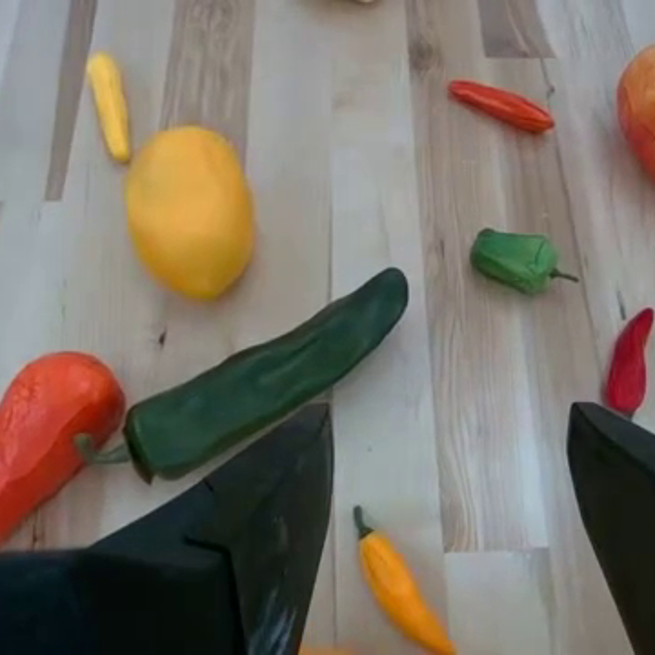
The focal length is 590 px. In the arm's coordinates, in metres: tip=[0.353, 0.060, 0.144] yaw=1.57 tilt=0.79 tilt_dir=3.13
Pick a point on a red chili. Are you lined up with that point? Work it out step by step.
Red chili: pixel (488, 99)
Going straight down, the gripper lands at: (417, 524)
Offset right in the image: about 0.039 m
Offset up in the image: about 0.213 m
Image right, in the arm's axes = (cos(yaw), sin(yaw)) = (cos(1.57), sin(1.57)) = (0.001, 1.000)
Image up, in the arm's axes = (-sin(yaw), cos(yaw)) = (-1.000, 0.001)
Move = offset right * image right + offset up * image up = 0.039 * (0.001, 1.000) + 0.213 * (-1.000, 0.001) = (-0.213, 0.039) m
New position = tip + move = (0.353, 0.060) + (-0.213, 0.039) = (0.140, 0.099) m
Length of the move = sqrt((-0.213)^2 + 0.039^2) = 0.217 m
Lined up (within 0.02 m)? 0.217 >= 0.02, so no
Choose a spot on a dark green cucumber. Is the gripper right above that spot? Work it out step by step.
Dark green cucumber: pixel (201, 417)
Going straight down, the gripper lands at: (417, 524)
Offset right in the image: about -0.083 m
Offset up in the image: about 0.034 m
Image right, in the arm's axes = (cos(yaw), sin(yaw)) = (cos(1.57), sin(1.57)) = (0.001, 1.000)
Image up, in the arm's axes = (-sin(yaw), cos(yaw)) = (-1.000, 0.001)
Move = offset right * image right + offset up * image up = -0.083 * (0.001, 1.000) + 0.034 * (-1.000, 0.001) = (-0.034, -0.083) m
New position = tip + move = (0.353, 0.060) + (-0.034, -0.083) = (0.319, -0.023) m
Length of the move = sqrt((-0.034)^2 + (-0.083)^2) = 0.090 m
Lined up (within 0.02 m)? 0.090 >= 0.02, so no
